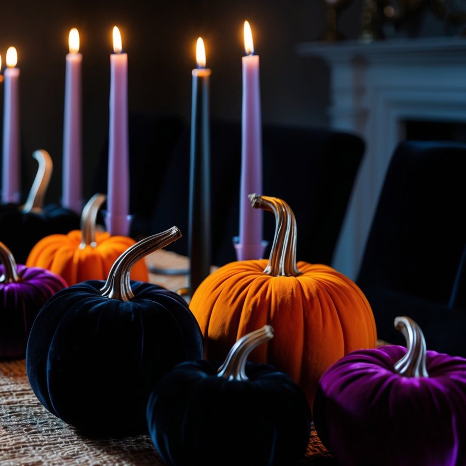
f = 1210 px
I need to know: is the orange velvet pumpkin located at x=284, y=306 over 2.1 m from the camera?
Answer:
no
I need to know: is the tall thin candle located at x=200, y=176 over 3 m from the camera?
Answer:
no
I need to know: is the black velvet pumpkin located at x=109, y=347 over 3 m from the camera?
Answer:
no
